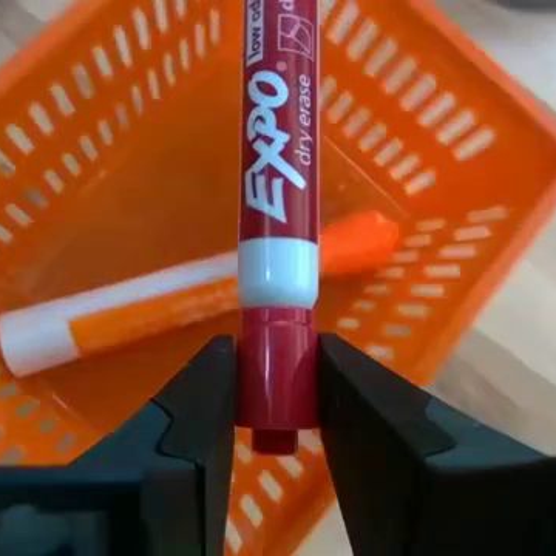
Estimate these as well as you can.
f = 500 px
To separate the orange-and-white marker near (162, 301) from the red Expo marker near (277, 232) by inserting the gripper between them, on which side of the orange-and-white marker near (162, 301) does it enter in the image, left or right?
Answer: Right
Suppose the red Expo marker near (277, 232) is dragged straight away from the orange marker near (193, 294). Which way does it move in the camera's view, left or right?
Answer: Right
